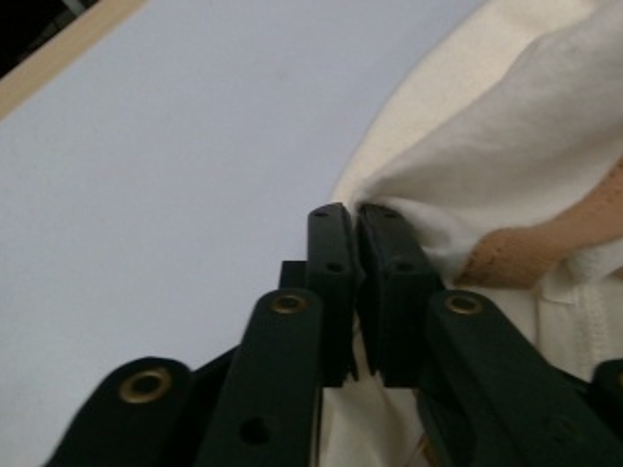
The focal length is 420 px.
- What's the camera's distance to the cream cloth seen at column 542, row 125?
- 95 mm
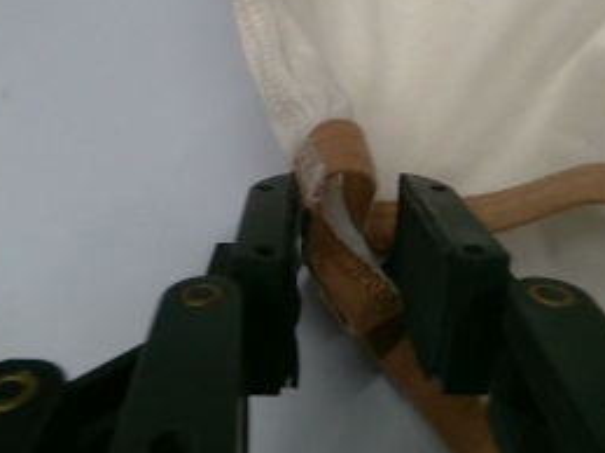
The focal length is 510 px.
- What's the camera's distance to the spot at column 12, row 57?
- 158 mm
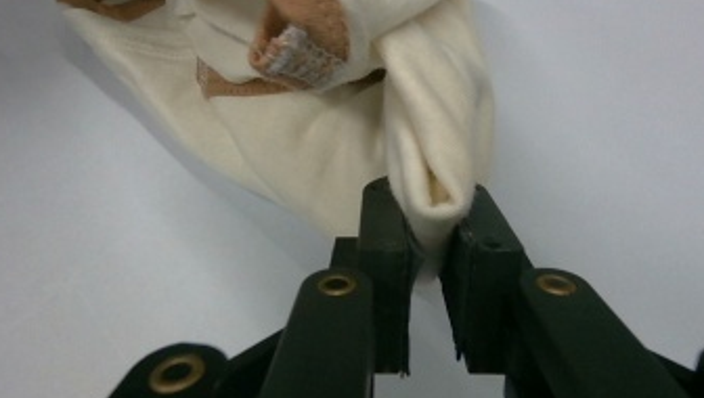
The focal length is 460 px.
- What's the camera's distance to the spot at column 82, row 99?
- 173 mm
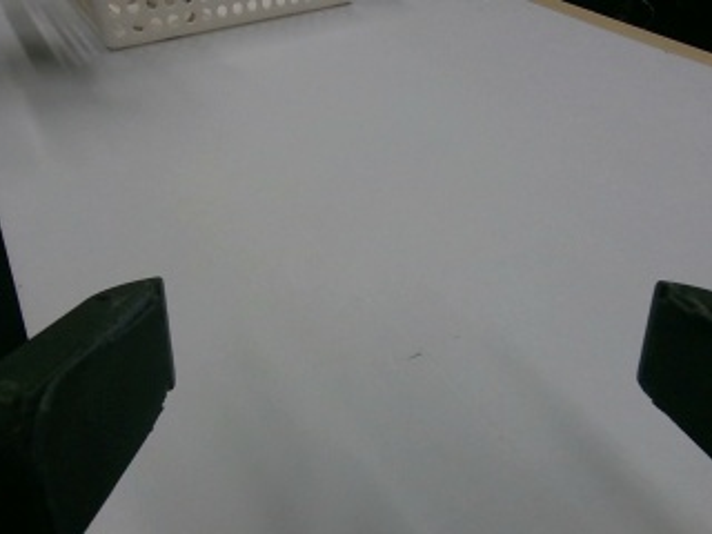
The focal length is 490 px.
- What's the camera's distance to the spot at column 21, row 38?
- 399 mm
